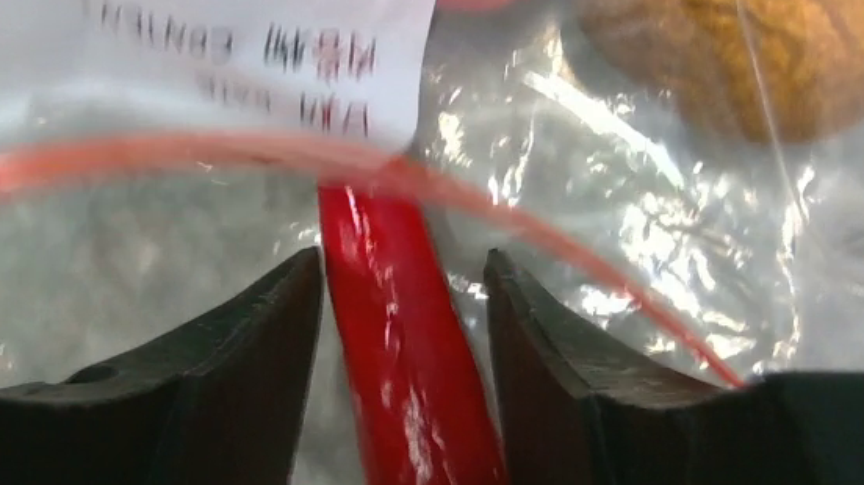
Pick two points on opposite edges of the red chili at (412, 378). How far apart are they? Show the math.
True size ≈ 2.7 cm
Edge pixels: (351, 390), (476, 367)
Size in pixels = √((476 - 351)² + (390 - 367)²) = 127 px
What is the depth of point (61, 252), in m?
0.17
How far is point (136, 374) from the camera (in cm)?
7.5
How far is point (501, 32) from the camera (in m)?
0.15
